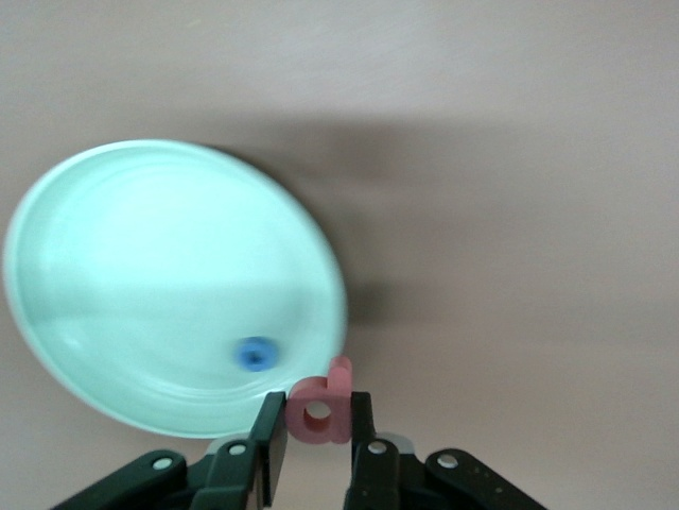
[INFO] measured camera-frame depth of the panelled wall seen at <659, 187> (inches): no panelled wall visible
